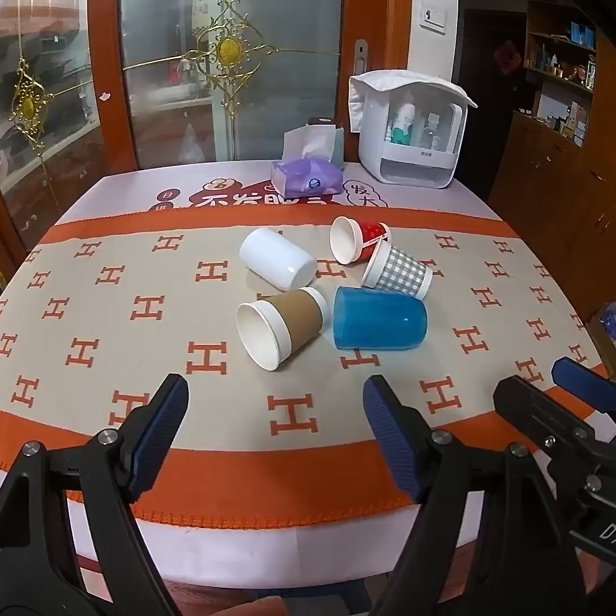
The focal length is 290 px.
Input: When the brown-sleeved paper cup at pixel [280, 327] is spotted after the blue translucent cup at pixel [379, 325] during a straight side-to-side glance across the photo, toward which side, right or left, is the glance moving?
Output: left
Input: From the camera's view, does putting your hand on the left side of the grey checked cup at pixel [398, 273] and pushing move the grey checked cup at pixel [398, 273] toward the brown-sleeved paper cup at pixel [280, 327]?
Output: no
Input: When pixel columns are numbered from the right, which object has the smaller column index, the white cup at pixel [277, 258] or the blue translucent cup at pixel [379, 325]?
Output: the blue translucent cup
